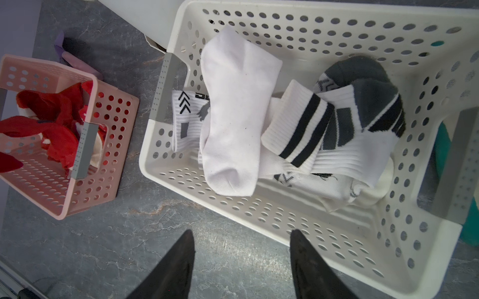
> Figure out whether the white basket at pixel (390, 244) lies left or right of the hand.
Right.
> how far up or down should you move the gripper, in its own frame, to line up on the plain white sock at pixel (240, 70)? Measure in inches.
2.9 in up.
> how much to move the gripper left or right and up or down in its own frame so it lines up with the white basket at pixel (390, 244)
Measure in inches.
5.7 in right, 2.6 in down.
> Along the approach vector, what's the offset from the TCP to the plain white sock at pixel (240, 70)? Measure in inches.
5.4 in.
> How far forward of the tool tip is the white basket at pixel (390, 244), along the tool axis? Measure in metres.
0.044 m.
